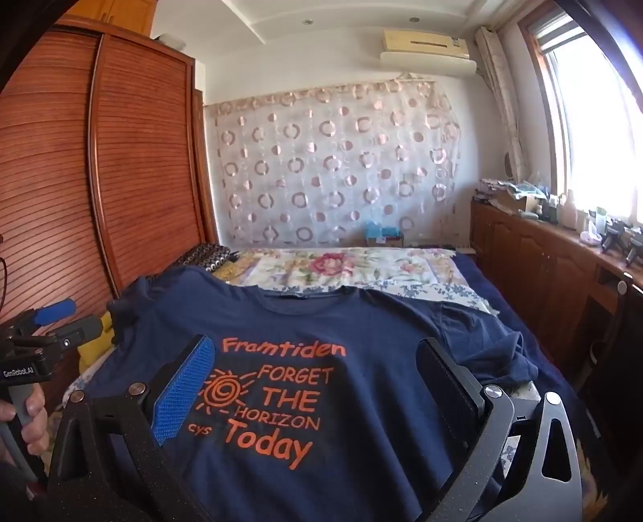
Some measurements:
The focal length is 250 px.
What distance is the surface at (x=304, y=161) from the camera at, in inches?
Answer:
It's roughly 80.0 in from the lens.
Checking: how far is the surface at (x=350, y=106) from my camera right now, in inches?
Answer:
Roughly 70.3 in from the viewpoint.
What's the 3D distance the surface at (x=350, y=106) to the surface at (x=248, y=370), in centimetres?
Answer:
About 214.5 cm, straight-line.
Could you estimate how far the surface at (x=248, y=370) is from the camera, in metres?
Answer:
0.306 m or so.
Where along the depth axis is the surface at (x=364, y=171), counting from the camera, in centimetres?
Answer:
That's 198.7 cm.
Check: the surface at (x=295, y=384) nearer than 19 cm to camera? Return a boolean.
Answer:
False
